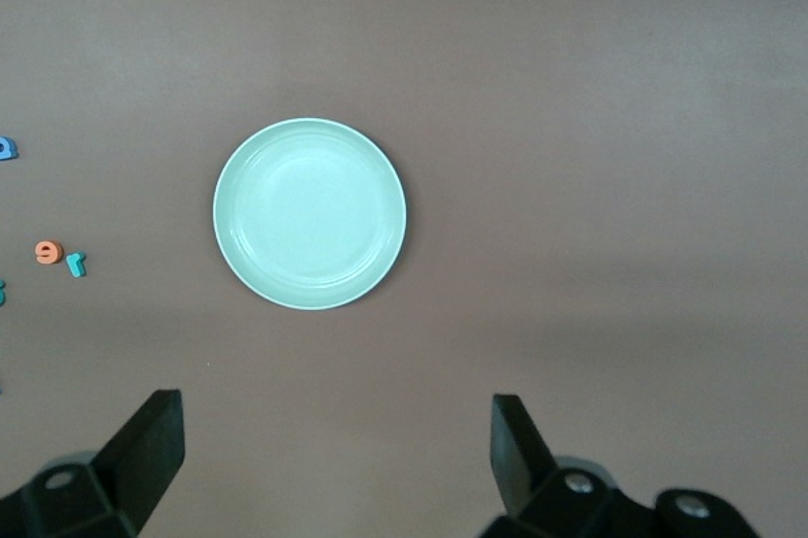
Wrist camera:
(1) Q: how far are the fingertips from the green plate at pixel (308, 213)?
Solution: around 40.4 centimeters
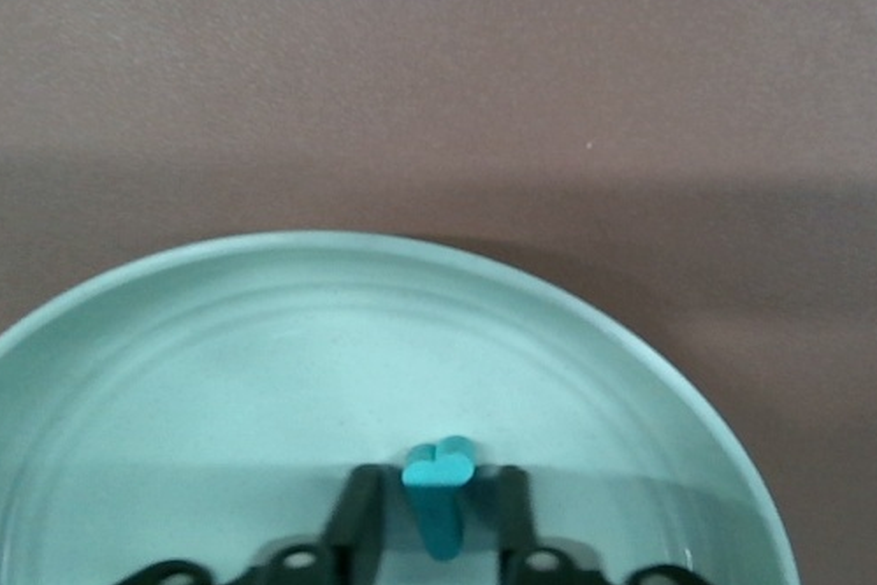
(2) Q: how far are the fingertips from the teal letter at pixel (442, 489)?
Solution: around 2.1 centimeters
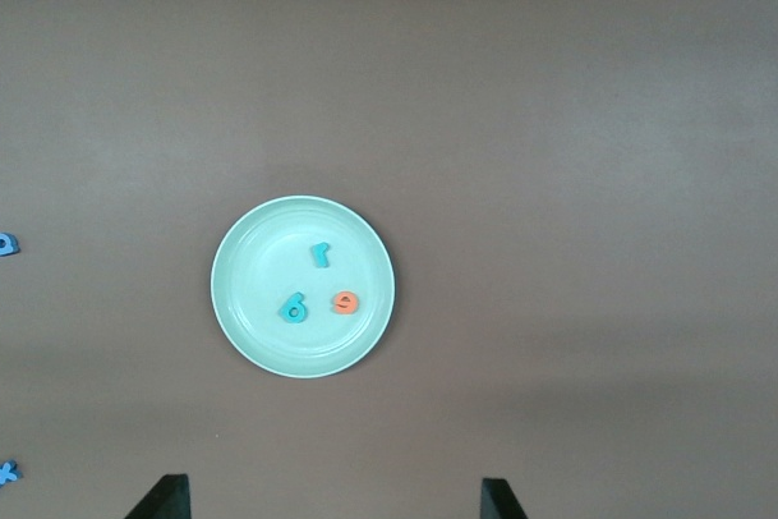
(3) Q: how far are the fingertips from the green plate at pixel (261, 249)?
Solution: around 41.7 centimeters
